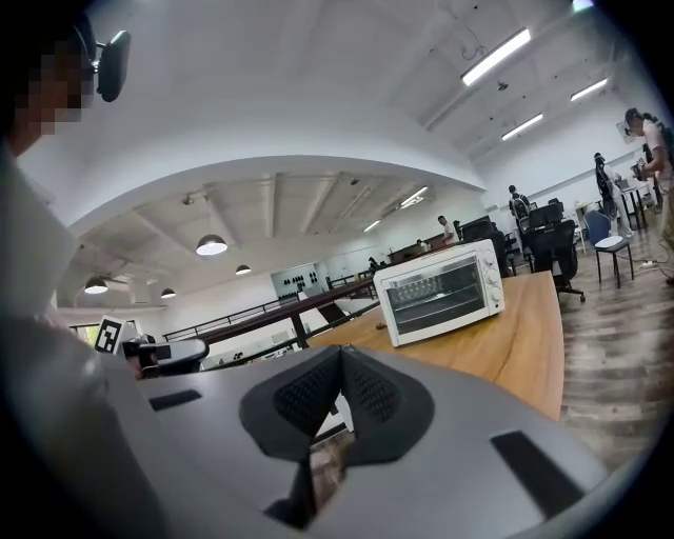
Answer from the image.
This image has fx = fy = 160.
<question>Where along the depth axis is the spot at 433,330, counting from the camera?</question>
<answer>0.46m</answer>
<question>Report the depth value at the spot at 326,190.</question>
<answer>4.16m</answer>
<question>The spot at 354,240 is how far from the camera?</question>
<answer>6.40m</answer>
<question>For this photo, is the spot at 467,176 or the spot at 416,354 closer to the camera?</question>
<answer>the spot at 416,354</answer>
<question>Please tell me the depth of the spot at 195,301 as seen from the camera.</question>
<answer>4.52m</answer>
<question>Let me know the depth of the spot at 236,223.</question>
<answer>4.36m</answer>
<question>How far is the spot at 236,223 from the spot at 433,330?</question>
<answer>5.52m</answer>
